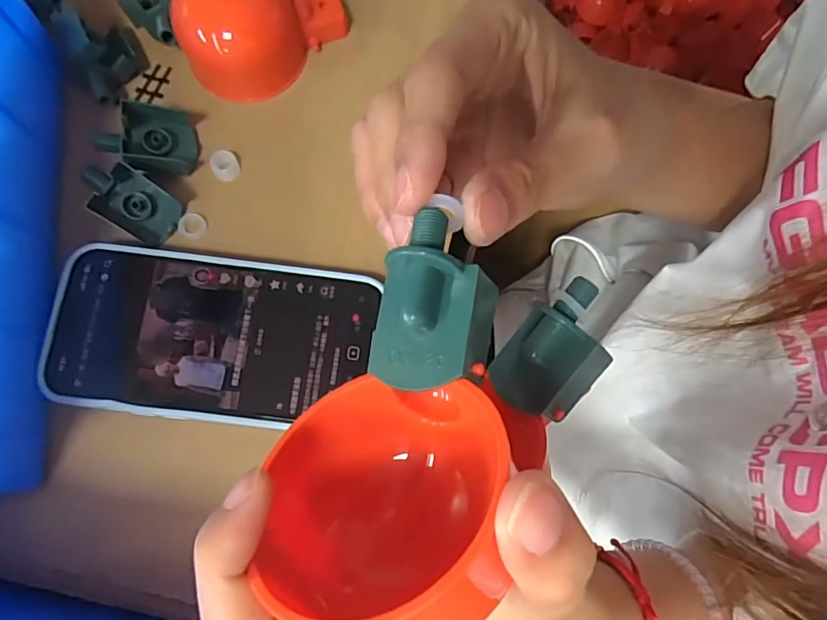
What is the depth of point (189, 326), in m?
0.226
